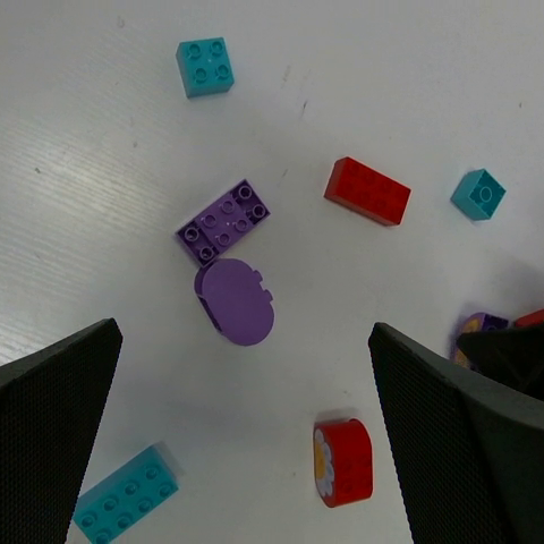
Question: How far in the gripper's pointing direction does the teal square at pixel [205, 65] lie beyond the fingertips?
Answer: 21.7 cm

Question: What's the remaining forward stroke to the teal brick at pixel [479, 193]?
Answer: 21.3 cm

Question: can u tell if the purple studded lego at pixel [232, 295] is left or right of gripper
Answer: left

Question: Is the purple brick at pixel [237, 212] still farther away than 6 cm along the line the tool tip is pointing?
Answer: yes

